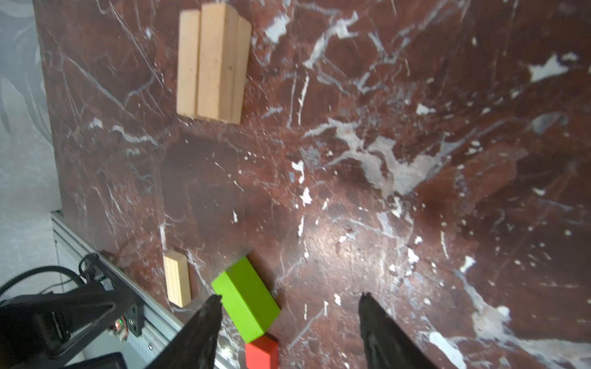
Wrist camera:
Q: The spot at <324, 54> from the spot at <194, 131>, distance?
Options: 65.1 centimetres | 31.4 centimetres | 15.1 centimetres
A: 15.1 centimetres
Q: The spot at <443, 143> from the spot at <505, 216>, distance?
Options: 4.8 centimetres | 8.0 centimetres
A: 4.8 centimetres
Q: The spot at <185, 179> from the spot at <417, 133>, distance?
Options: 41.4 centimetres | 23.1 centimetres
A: 23.1 centimetres
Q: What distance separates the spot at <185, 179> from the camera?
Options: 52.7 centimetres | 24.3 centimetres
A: 24.3 centimetres
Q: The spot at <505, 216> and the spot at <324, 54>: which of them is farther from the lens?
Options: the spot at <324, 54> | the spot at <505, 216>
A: the spot at <324, 54>
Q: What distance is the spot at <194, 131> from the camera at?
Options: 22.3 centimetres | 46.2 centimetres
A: 22.3 centimetres
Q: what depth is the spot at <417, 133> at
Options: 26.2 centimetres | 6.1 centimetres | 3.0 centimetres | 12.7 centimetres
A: 12.7 centimetres
